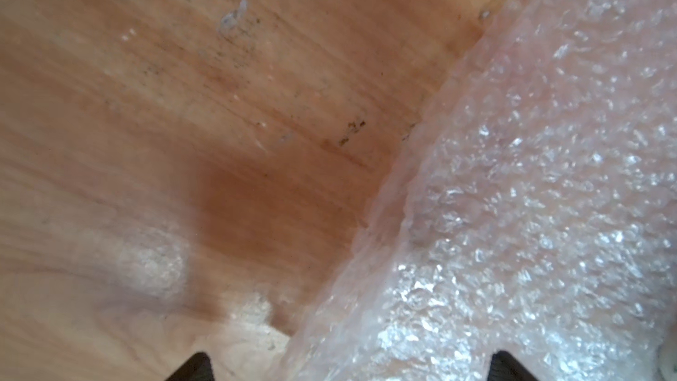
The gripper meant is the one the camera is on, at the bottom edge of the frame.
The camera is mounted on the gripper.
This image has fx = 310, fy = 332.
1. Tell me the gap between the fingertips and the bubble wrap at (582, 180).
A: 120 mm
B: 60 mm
A
